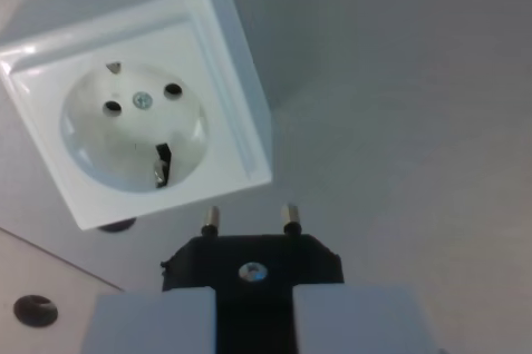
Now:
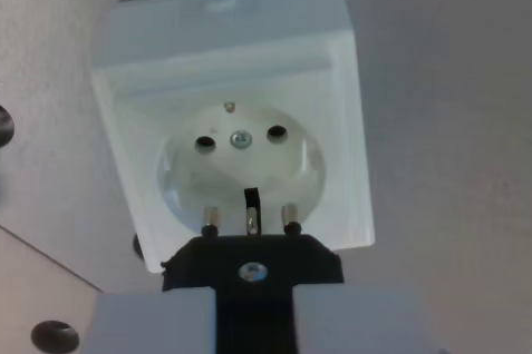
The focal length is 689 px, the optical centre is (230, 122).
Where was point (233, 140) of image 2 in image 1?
[136, 102]
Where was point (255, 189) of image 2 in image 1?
[165, 145]
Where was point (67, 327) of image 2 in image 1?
[47, 302]
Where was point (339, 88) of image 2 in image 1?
[202, 39]
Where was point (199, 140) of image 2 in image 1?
[107, 106]
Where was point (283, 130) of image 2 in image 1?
[178, 87]
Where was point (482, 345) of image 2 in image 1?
[428, 275]
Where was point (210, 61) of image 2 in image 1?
[87, 29]
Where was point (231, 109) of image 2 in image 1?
[116, 70]
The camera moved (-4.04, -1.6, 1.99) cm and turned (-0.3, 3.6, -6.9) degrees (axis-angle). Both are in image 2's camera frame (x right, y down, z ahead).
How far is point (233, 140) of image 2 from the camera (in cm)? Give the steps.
In image 1: (136, 102)
Lens distortion: small
With the camera's turn undone = (136, 102) rotated by (0.3, -3.6, 6.9) degrees = (95, 84)
Shift in x = 95 - 233 = -138 px
Pixels from centre = 95 - 230 = -135 px
Depth = (focal length × move right - pixels from centre × move ahead) / shift = (689 × (-4.04) - (-135) × 1.99) / (-138) = (-2783.56 - (-268.65)) / (-138) = -2514.91 / (-138) = 18.2 cm
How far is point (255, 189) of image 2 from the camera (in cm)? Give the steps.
In image 1: (165, 145)
Lens distortion: small
With the camera's turn undone = (165, 145) rotated by (0.3, -3.6, 6.9) degrees = (119, 131)
Shift in x = 119 - 255 = -136 px
Pixels from centre = 119 - 230 = -111 px
Depth = (focal length × move right - pixels from centre × move ahead) / shift = (689 × (-4.04) - (-111) × 1.99) / (-136) = (-2783.56 - (-220.89)) / (-136) = -2562.67 / (-136) = 18.8 cm
